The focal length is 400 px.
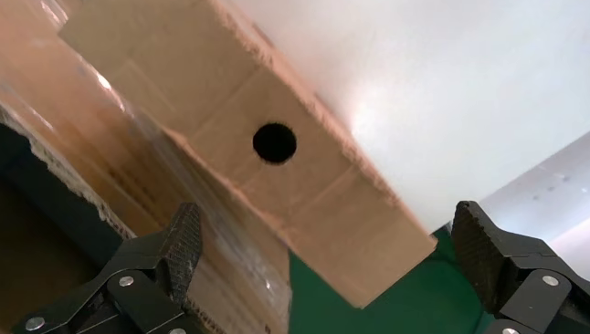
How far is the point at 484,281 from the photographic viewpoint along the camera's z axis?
13.0 centimetres

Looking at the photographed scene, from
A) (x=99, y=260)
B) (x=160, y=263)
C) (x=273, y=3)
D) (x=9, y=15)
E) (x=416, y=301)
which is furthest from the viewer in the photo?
(x=416, y=301)

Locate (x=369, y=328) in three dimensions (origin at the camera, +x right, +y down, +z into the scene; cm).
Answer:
(24.8, 53.8, 129.2)

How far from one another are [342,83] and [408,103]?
0.07 meters

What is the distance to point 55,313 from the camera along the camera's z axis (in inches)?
3.69

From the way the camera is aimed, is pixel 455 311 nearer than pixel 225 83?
No

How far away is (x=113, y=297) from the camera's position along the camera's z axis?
99 millimetres

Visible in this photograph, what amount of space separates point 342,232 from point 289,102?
0.06 meters

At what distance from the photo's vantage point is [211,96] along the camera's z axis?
15.1 centimetres

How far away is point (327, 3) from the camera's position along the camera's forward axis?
349 millimetres

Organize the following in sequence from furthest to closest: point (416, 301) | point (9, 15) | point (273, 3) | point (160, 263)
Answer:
1. point (416, 301)
2. point (273, 3)
3. point (9, 15)
4. point (160, 263)

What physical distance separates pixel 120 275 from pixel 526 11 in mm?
403

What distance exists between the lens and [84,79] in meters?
0.27

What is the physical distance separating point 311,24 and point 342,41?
0.102 feet

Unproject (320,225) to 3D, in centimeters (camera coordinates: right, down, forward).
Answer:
(1.1, 2.5, 17.0)

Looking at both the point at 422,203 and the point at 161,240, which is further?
the point at 422,203

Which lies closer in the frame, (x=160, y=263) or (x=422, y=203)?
(x=160, y=263)

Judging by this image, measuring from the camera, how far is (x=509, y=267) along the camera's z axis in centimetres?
11.7

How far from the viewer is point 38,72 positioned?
0.23 meters

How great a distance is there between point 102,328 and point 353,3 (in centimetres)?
32.8

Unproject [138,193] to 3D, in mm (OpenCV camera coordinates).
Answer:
(-97, 17, 245)

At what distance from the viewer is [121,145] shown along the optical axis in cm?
26.1

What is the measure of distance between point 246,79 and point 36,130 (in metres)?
0.12
